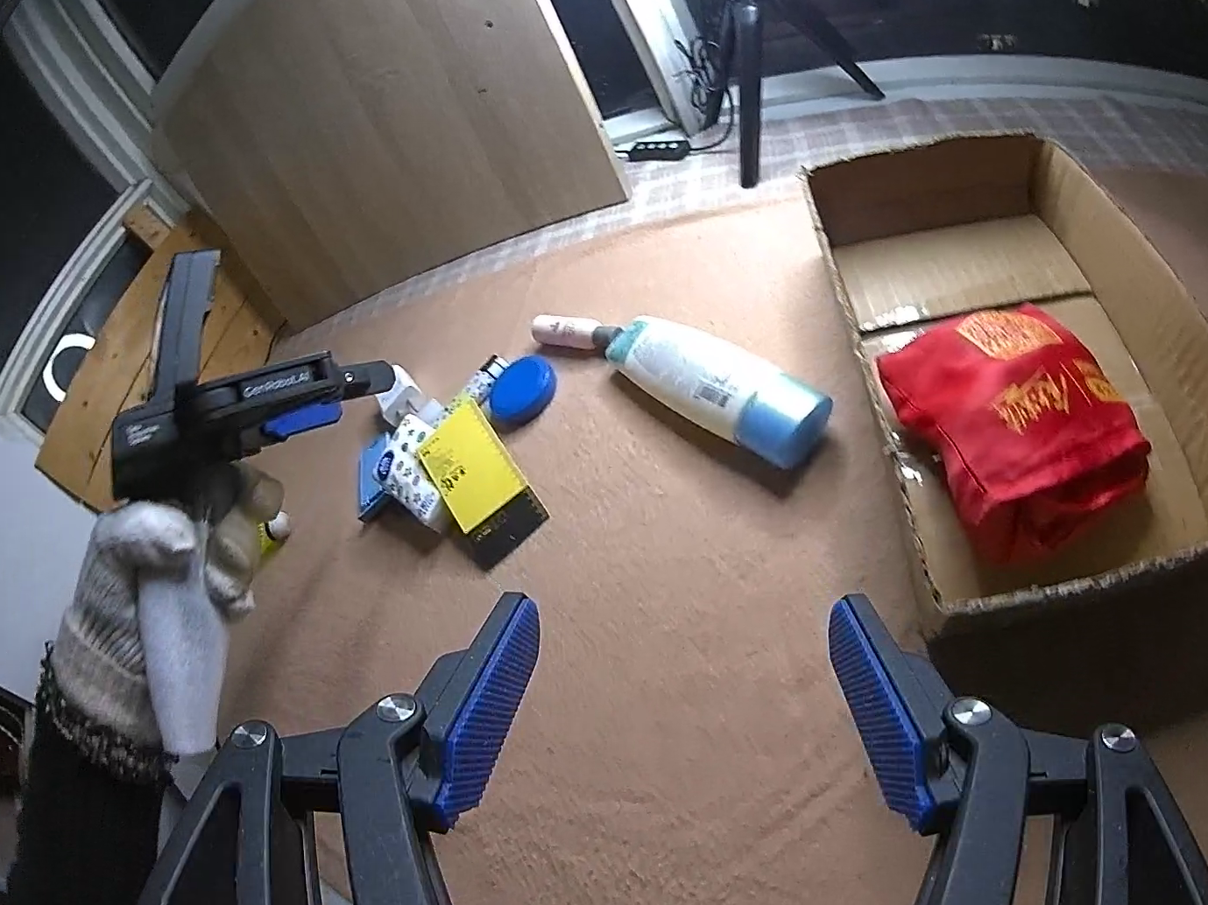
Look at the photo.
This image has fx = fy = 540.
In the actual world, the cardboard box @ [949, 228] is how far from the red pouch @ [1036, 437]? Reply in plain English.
Estimated: 19.1 cm.

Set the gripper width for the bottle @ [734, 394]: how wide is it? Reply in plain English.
4.6 cm or so.

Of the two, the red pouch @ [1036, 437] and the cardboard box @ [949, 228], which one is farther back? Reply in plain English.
The more distant is the cardboard box.

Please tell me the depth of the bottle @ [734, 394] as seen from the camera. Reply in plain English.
Maybe 25.7 cm.

